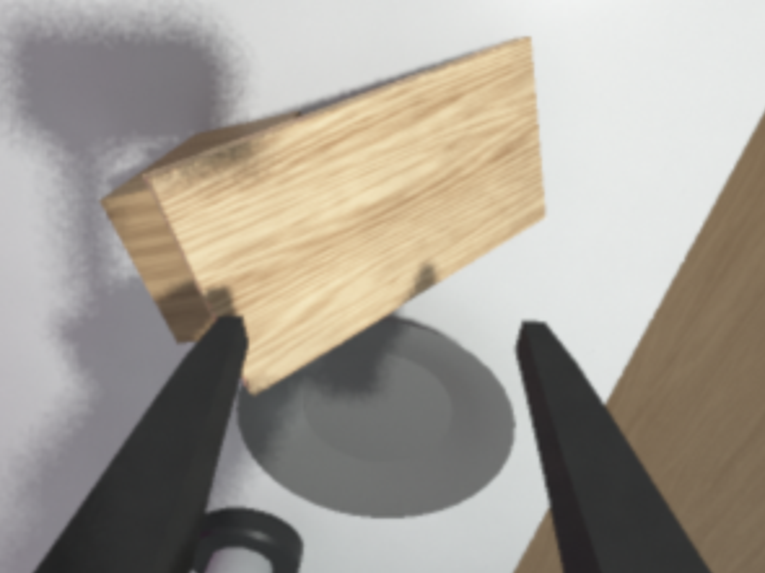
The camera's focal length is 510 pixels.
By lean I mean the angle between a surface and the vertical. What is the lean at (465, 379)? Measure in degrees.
62 deg.

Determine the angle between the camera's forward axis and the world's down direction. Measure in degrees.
32 deg.

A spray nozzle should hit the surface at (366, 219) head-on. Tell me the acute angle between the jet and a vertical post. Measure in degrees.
40 deg.

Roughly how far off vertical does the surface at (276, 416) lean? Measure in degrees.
62 deg.

